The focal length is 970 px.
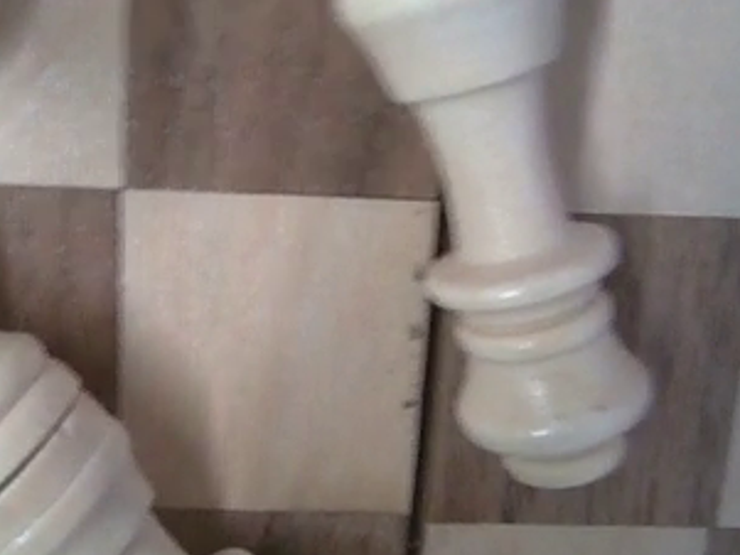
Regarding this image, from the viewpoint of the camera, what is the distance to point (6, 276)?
8.3cm

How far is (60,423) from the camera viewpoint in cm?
7.7

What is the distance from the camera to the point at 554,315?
7.7 centimetres

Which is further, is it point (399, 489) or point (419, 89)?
point (399, 489)

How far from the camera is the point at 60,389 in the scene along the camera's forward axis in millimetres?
77

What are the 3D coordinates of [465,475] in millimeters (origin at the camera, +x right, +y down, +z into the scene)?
(9, 19, 94)

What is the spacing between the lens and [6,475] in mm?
74

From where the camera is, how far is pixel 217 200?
0.085 metres

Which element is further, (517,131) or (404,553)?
(404,553)

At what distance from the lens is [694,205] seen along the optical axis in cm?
9.1

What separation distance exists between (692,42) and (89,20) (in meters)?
0.052

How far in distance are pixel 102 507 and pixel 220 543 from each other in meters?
0.019

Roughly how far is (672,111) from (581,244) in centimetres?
2.0

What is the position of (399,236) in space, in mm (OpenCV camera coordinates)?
(2, -4, 88)

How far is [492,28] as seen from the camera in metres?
0.070

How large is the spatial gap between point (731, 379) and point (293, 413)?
0.136ft

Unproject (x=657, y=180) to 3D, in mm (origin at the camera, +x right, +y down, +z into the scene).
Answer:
(25, -9, 90)

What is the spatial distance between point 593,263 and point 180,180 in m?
0.035

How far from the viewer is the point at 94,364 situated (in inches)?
3.40
